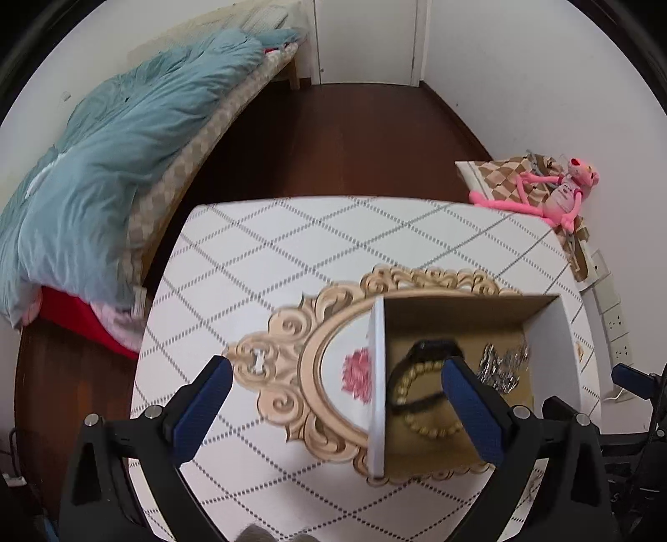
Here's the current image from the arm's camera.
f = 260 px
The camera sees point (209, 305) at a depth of 250 millimeters.
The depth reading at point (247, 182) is 1016 millimeters.
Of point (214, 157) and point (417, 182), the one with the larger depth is point (214, 157).
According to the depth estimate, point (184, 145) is 432 millimeters from the camera.
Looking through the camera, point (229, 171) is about 1071 millimeters away.
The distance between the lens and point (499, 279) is 253 millimeters.
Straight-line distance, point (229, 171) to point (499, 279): 1199 millimeters.
